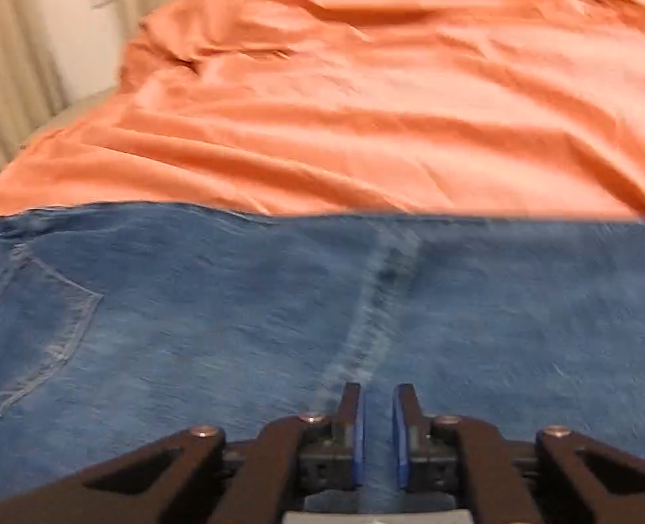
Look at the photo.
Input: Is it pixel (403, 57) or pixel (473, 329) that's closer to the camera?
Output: Pixel (473, 329).
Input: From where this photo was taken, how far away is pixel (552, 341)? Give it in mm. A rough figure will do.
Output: 194 mm.
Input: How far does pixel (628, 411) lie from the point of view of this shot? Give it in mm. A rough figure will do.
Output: 156 mm.
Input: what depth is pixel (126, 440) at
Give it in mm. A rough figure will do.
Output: 208 mm.
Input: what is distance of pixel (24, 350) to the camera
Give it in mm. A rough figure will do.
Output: 285 mm.
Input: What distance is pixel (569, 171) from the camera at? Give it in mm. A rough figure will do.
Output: 288 mm.
